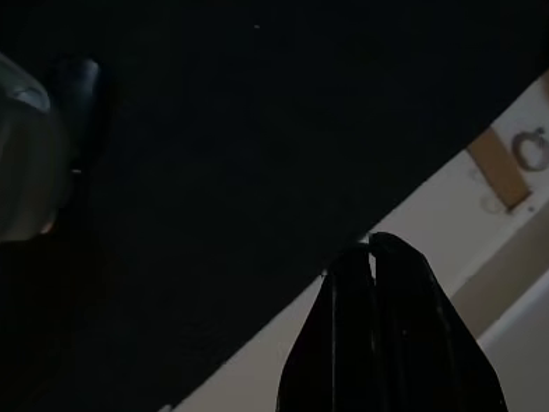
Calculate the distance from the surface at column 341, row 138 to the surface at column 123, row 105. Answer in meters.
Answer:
0.245 m
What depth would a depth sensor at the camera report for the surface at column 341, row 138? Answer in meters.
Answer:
0.654 m
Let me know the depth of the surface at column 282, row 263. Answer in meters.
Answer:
0.683 m
